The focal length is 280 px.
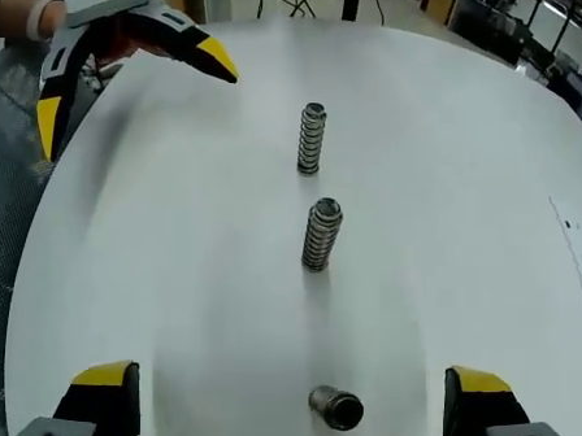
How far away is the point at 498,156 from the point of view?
24.7cm

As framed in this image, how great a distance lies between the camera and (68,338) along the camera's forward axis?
0.130 m

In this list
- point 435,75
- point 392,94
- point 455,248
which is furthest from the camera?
point 435,75

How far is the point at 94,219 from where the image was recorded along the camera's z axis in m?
0.182

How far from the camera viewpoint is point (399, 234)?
0.600ft

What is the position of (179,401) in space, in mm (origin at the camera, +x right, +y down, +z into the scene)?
(-62, 100, 119)

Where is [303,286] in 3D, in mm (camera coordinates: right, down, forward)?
(7, 40, 161)

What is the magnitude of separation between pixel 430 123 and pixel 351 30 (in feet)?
0.954

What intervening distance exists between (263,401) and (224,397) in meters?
0.022

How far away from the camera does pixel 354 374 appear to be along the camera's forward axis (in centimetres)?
13.2

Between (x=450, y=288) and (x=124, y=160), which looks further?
(x=124, y=160)

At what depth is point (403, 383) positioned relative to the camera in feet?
0.422

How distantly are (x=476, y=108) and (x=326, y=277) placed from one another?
334 mm

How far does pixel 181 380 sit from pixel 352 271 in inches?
4.82

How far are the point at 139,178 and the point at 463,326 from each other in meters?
0.269

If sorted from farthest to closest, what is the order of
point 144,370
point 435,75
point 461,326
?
point 435,75 > point 461,326 > point 144,370

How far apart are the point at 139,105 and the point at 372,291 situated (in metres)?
0.305

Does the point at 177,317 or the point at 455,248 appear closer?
the point at 177,317

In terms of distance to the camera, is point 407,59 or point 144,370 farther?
point 407,59

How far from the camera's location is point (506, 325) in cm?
14.6

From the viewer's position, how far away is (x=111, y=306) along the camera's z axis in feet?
0.480

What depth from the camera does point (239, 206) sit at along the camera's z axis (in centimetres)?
19.0

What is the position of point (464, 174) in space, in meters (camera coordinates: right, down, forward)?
(0.163, -0.046, 0.222)
